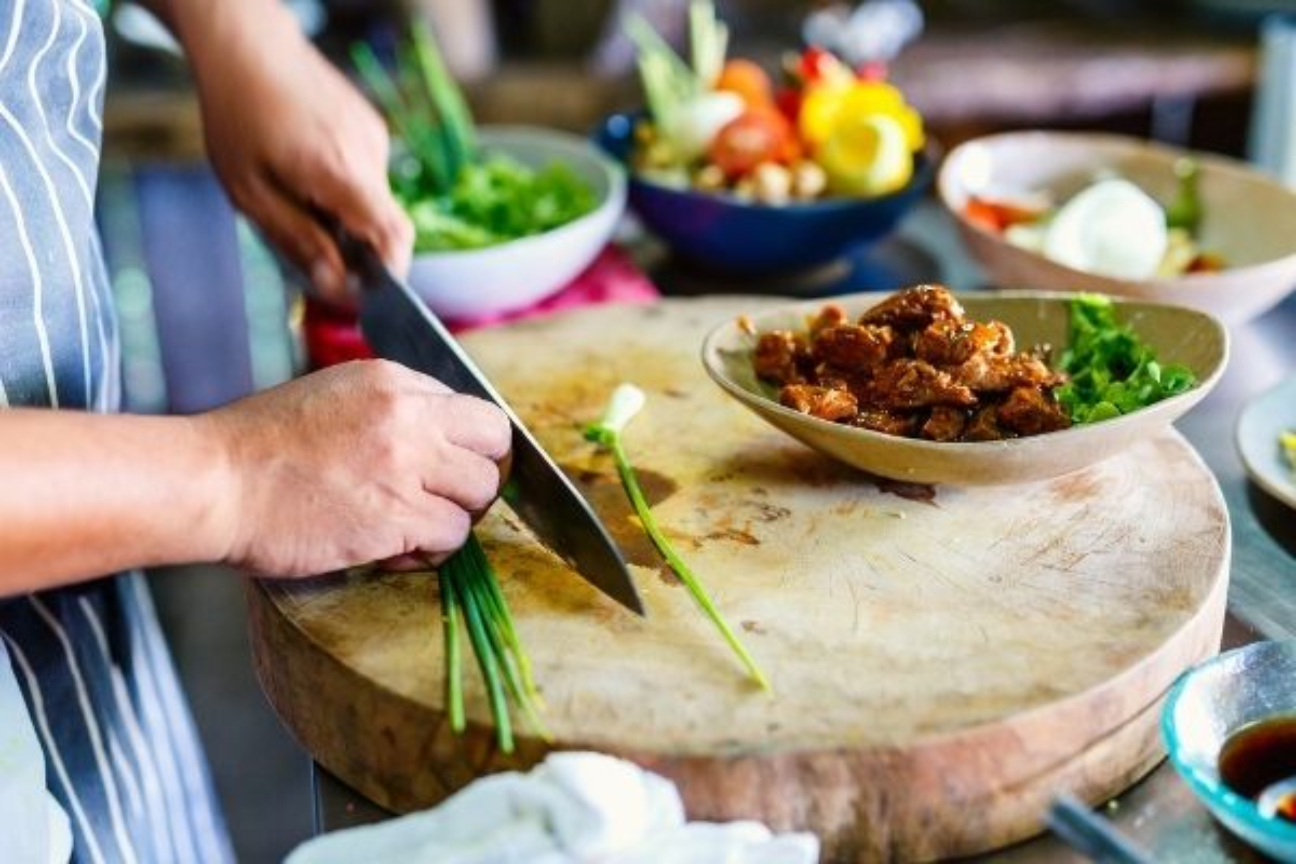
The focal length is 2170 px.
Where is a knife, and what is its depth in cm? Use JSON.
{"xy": [532, 463], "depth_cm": 90.8}
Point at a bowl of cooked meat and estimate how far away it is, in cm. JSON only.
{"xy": [970, 376], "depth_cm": 94.3}
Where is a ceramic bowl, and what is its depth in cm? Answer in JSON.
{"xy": [979, 456], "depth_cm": 91.2}
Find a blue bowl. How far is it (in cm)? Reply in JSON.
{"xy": [759, 223], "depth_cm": 124.8}
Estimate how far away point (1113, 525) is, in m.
0.93
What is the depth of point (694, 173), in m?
1.33
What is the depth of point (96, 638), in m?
1.04
